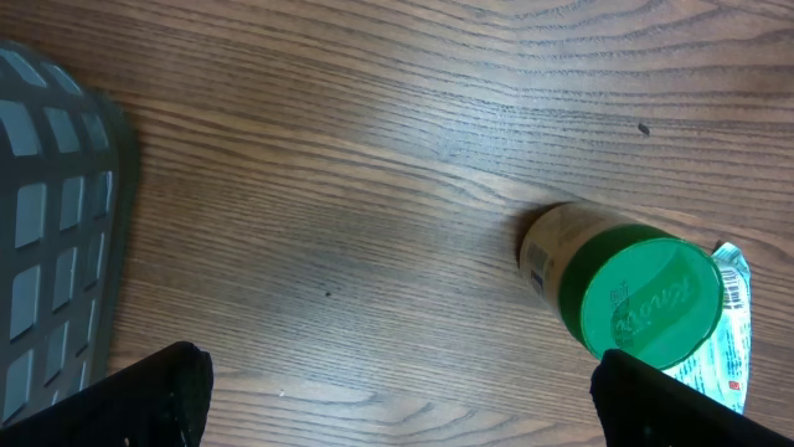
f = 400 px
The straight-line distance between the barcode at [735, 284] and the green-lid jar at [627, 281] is 14.1 cm.
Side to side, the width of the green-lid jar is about 6.2 cm.
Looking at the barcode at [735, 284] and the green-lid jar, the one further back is the barcode.
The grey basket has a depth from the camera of 15.5 cm.
